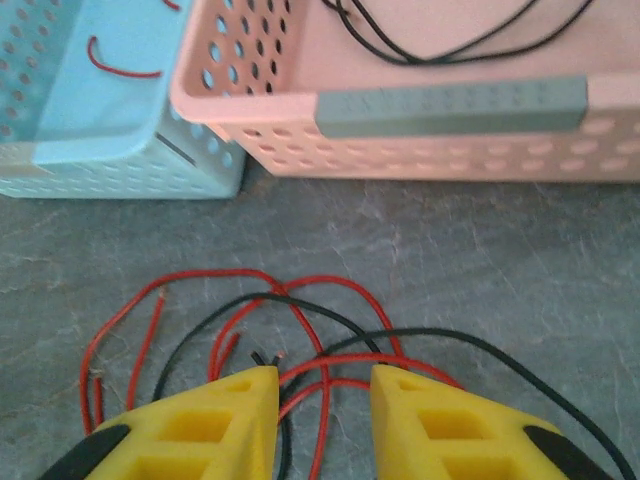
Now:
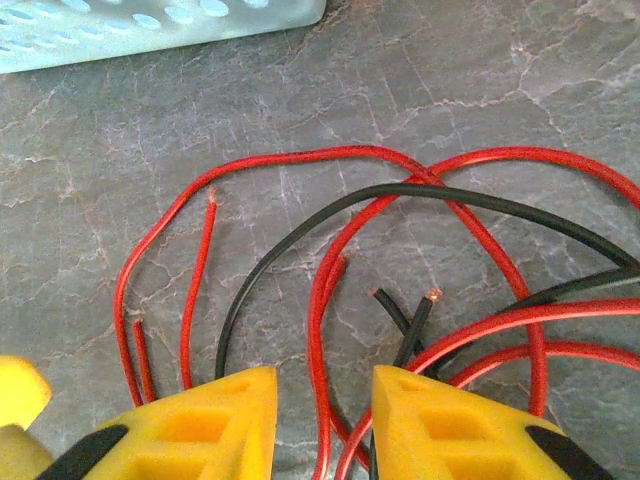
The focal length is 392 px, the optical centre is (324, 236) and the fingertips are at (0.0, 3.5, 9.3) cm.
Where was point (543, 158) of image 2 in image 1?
[339, 282]
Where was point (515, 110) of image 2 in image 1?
[328, 256]
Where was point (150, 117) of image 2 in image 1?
[125, 239]
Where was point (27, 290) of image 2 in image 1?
[7, 356]
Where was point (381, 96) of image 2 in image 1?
[265, 242]
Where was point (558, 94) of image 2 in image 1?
[347, 250]
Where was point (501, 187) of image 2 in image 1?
[319, 296]
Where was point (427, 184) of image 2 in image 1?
[281, 294]
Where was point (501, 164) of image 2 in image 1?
[320, 284]
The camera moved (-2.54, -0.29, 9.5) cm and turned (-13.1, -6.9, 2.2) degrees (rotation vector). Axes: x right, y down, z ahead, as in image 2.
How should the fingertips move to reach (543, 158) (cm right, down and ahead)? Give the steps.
Same point in image 1: (339, 282)
Lens distortion: small
With the camera's turn undone = (339, 282) rotated by (13.1, 6.9, -2.2) degrees = (387, 190)
Parallax in x = 387 - 543 = -156 px
Pixels from centre = 387 - 324 = 63 px
Depth = (focal length × move right - pixels from centre × move ahead) / parallax = (392 × (-2.54) - 63 × 9.5) / (-156) = (-995.68 - 598.5) / (-156) = -1594.18 / (-156) = 10.2 cm
Right of the camera = (x - centre x) × depth / focal length = (543 - 324) × 10.2 / 392 = 5.7 cm
Down from the camera = (y - centre y) × depth / focal length = (158 - 236) × 10.2 / 392 = -2.0 cm
From the fingertips = (right, down, depth) - fingertips = (5.7, -2.0, 10.2) - (0.0, 3.5, 9.3) = (5.7, -5.5, 0.9) cm
Between the fingers? no
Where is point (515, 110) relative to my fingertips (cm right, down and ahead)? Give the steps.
Same point in image 1: (328, 256)
Lens distortion: small
With the camera's turn undone = (328, 256) rotated by (13.1, 6.9, -2.2) degrees = (375, 164)
Parallax in x = 375 - 515 = -140 px
Pixels from centre = 375 - 324 = 51 px
Depth = (focal length × move right - pixels from centre × move ahead) / parallax = (392 × (-2.54) - 51 × 9.5) / (-140) = (-995.68 - 484.5) / (-140) = -1480.18 / (-140) = 10.6 cm
Right of the camera = (x - centre x) × depth / focal length = (515 - 324) × 10.6 / 392 = 5.2 cm
Down from the camera = (y - centre y) × depth / focal length = (110 - 236) × 10.6 / 392 = -3.4 cm
From the fingertips = (right, down, depth) - fingertips = (5.2, -3.4, 10.6) - (0.0, 3.5, 9.3) = (5.2, -6.9, 1.3) cm
Between the fingers? no
